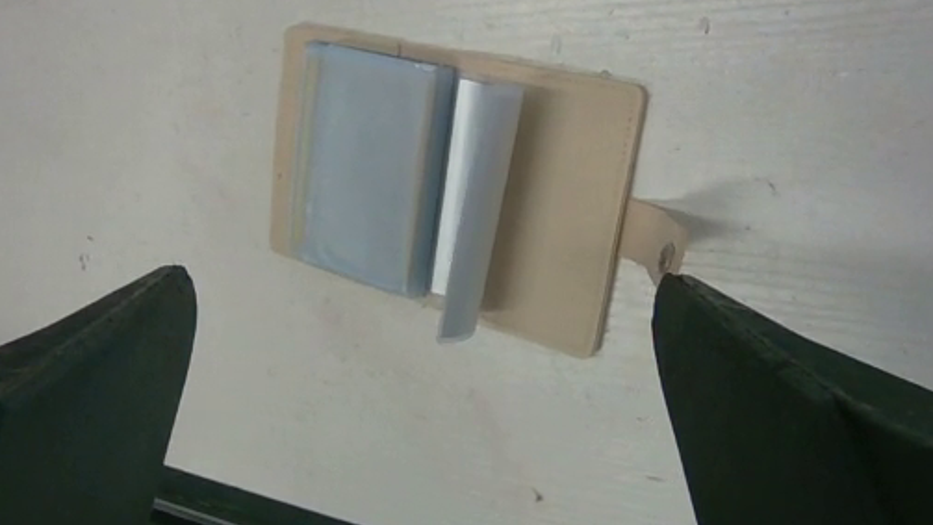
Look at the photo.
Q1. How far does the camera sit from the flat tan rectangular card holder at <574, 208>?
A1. 30.3 cm.

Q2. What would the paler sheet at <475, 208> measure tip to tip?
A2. 10.2 cm.

